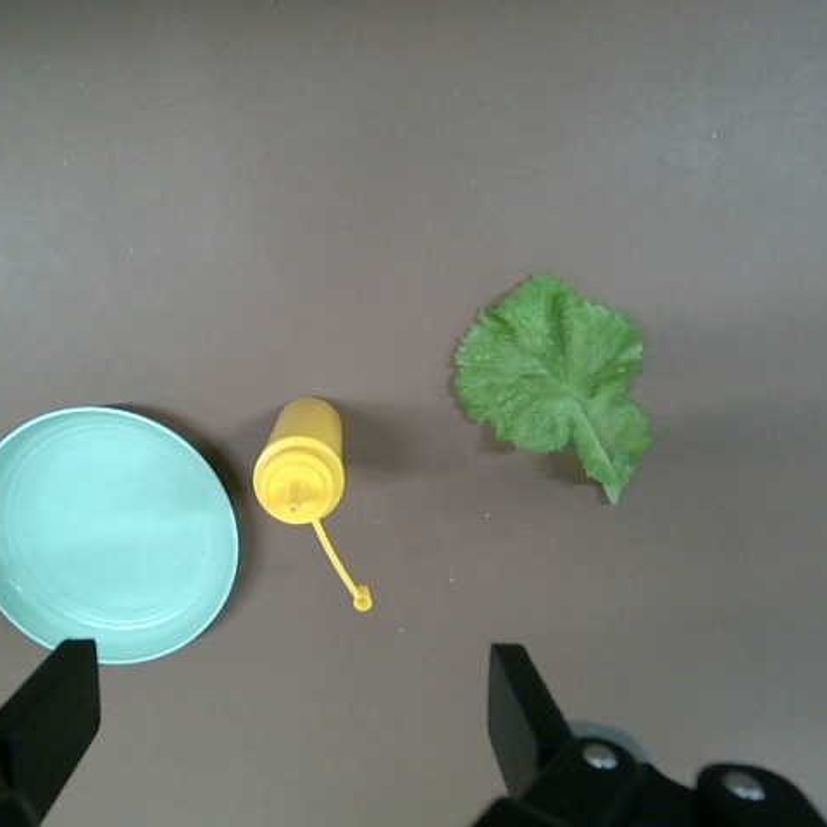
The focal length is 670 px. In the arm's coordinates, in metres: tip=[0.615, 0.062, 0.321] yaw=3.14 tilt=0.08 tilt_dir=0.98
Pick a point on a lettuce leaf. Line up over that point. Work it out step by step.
Lettuce leaf: pixel (550, 373)
Going straight down, the gripper lands at: (334, 467)
Gap right in the picture ≈ 0.144 m
Gap up in the picture ≈ 0.034 m
Picture right, in the arm's axes = (cos(yaw), sin(yaw)) = (cos(3.14), sin(3.14)) = (-1.000, 0.002)
Picture up, in the arm's axes = (-sin(yaw), cos(yaw)) = (-0.002, -1.000)
Move = gap right × picture right + gap up × picture up = 0.144 × (-1.000, 0.002) + 0.034 × (-0.002, -1.000) = (-0.144, -0.034) m
New position = tip + move = (0.615, 0.062) + (-0.144, -0.034) = (0.471, 0.028) m
Distance to move = √((-0.144)² + (-0.034)²) = 0.148 m
Lined up to begin with (within 0.02 m)? 0.148 ≥ 0.02, so no
